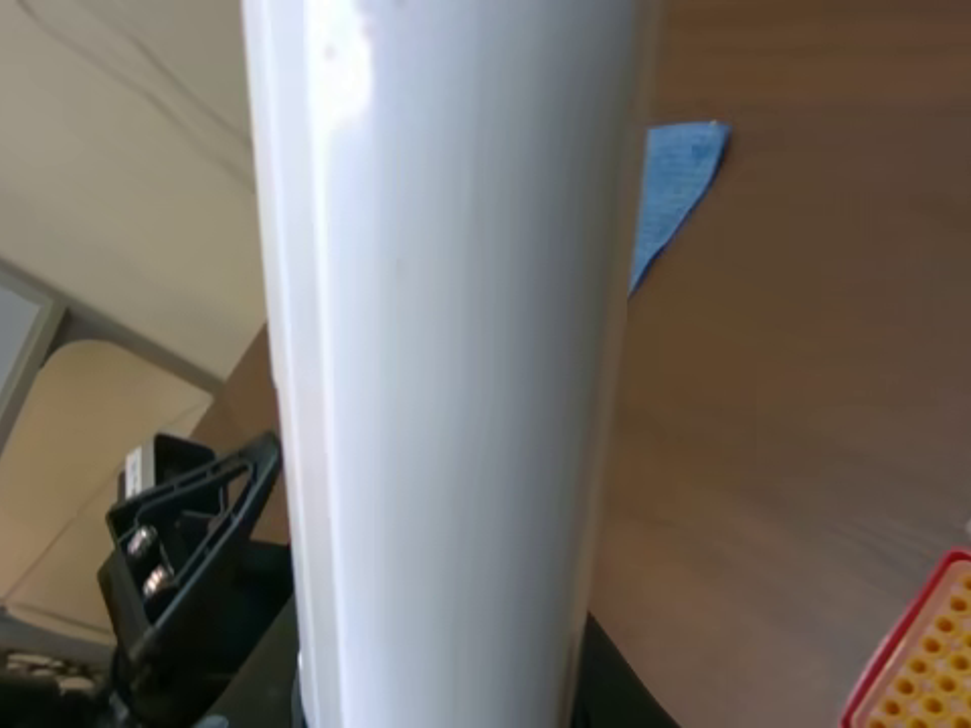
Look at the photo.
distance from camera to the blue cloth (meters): 0.503
